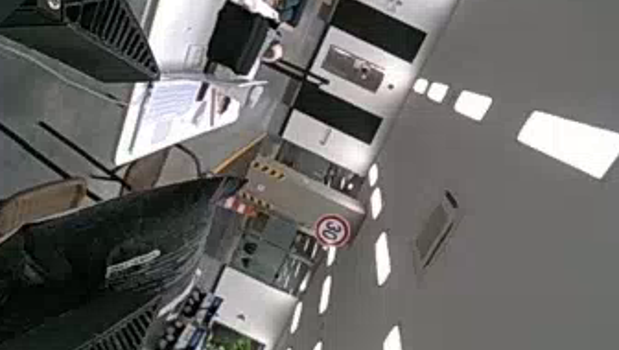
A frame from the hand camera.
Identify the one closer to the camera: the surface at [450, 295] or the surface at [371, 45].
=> the surface at [450, 295]
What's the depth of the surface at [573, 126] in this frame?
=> 2.71 m
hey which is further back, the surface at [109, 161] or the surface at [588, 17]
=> the surface at [588, 17]
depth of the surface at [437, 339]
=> 3.12 m
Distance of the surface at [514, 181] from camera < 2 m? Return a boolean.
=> false
